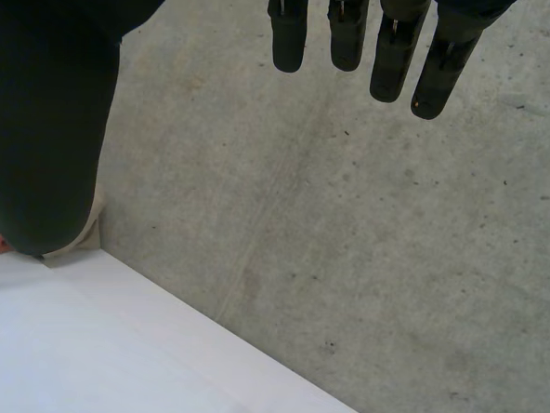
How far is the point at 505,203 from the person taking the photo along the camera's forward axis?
22.46 inches

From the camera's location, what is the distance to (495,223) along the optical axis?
574mm

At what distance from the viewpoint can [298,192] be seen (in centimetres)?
67.4

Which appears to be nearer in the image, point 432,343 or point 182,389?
point 182,389

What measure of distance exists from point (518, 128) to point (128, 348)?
0.667m

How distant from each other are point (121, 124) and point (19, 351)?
1.741 feet

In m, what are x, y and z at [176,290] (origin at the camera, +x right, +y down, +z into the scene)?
(-0.200, 0.169, 0.739)

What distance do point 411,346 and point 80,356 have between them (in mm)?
489

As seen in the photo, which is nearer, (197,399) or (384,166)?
(197,399)

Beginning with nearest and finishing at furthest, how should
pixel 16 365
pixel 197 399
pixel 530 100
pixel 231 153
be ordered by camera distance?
pixel 16 365
pixel 197 399
pixel 530 100
pixel 231 153

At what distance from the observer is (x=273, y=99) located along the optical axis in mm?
698

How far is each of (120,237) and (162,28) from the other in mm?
463

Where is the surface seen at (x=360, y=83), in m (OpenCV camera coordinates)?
(0.152, -0.220, 0.650)

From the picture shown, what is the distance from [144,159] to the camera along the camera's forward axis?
2.563 feet

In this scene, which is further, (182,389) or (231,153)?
(231,153)

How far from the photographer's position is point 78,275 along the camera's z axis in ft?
2.077

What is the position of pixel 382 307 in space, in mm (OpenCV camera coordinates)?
(181, 170, 619)

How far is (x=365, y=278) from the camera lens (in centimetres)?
63.0

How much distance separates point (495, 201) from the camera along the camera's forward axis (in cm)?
57.5

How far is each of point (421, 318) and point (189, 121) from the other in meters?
0.569

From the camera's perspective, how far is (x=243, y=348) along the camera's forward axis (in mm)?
657

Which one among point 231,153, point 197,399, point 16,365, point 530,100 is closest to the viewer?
point 16,365

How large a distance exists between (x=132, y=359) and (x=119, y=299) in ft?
0.523
